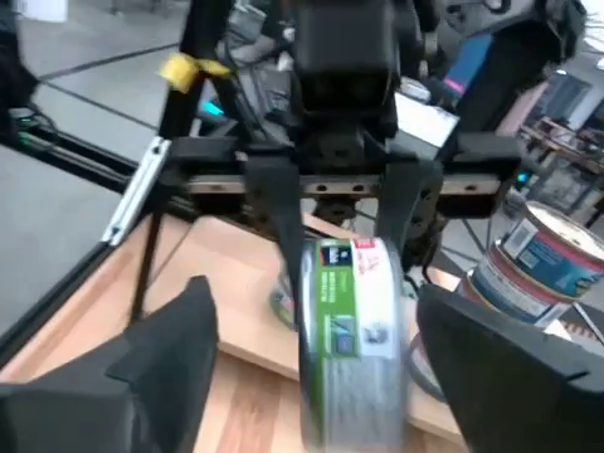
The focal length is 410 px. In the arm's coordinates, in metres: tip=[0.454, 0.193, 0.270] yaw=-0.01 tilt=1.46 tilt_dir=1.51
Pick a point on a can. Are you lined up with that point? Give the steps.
Can: pixel (352, 326)
Spot straight below the gripper: (296, 354)
Error right in the image ~ 0.015 m
Error up in the image ~ 0.007 m
Image right, in the arm's axes = (cos(yaw), sin(yaw)) = (cos(-0.01), sin(-0.01)) = (1.000, -0.010)
Image up, in the arm's axes = (-sin(yaw), cos(yaw)) = (0.010, 1.000)
Move = error right * image right + error up * image up = 0.015 * (1.000, -0.010) + 0.007 * (0.010, 1.000) = (0.015, 0.007) m
Goal = tip + move = (0.454, 0.193) + (0.015, 0.007) = (0.469, 0.200) m
Distance to move = sqrt(0.015**2 + 0.007**2) = 0.017 m
Lined up (within 0.02 m)? 0.017 < 0.02, so yes
